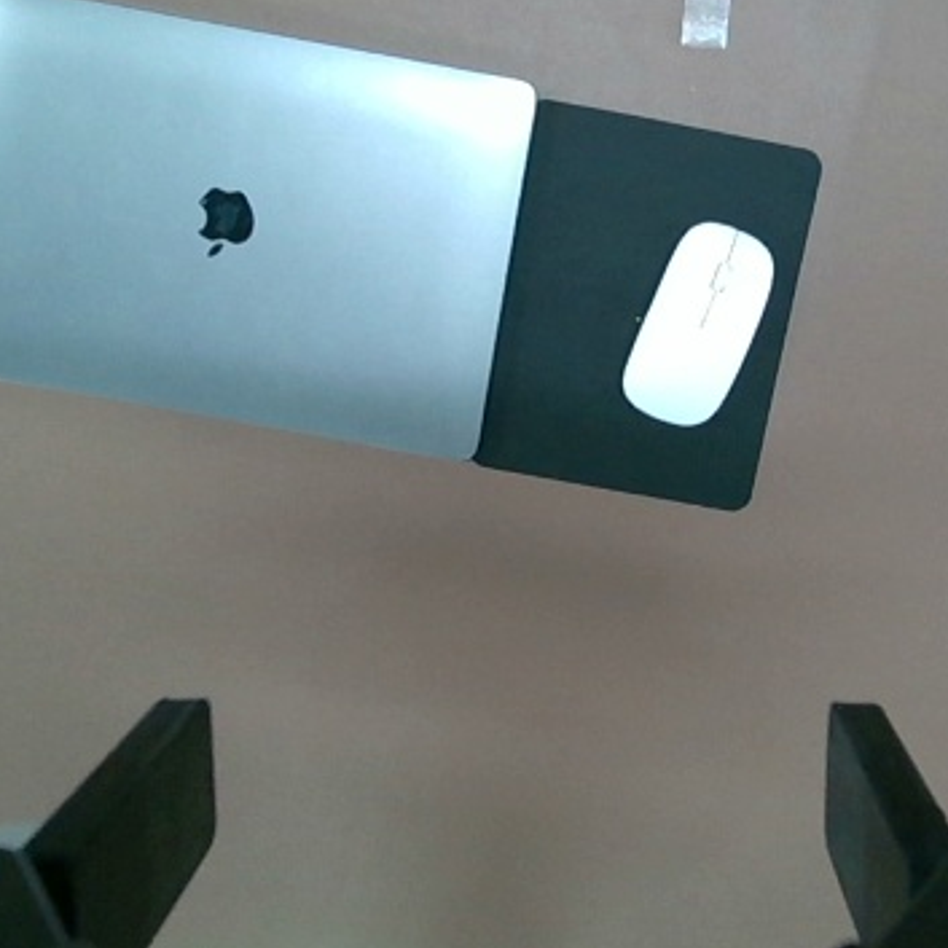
Distance of the mouse @ (707,302) from the gripper fingertips? Tell me briefly.
Answer:
The fingertips are 41.9 centimeters from the mouse @ (707,302).
Say whether the arm needs to shift left or right to align with the laptop @ (218,221). Tell me briefly.
Answer:
Should be left.
The laptop @ (218,221): still ahead of the fingertips after they advance 60 centimeters in the direction they face?
Answer:
nope
